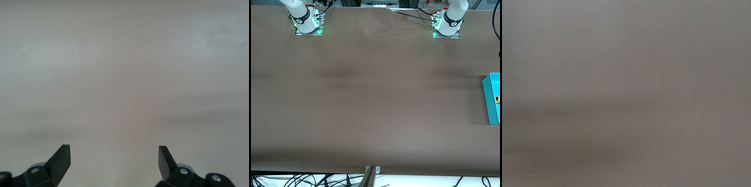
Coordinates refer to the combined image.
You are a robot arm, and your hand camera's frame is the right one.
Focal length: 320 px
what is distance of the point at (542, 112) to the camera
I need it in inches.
23.8in.

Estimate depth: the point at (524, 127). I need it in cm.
60.3cm.

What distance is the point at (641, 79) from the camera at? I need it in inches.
24.8in.

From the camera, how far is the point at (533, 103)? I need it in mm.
597mm.

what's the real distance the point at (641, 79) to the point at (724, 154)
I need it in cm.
24.3cm.

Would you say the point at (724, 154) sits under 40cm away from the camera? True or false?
False.

